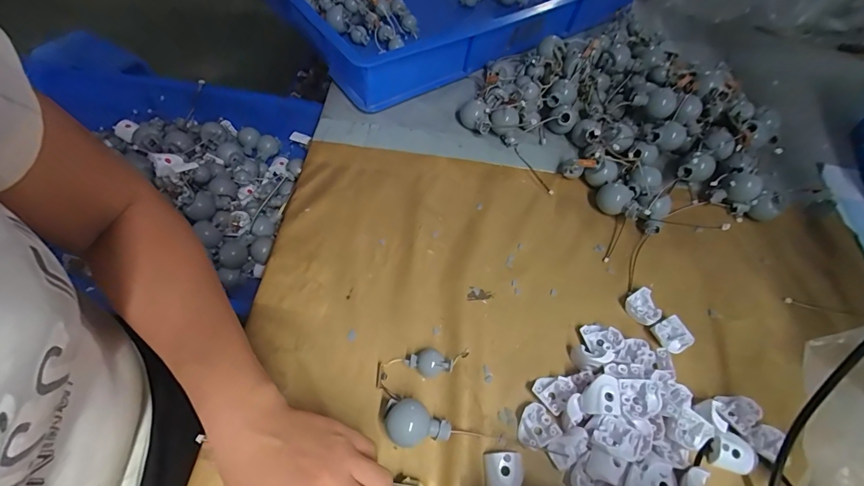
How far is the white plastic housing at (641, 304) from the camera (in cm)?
41.3
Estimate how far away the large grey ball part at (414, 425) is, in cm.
34.1
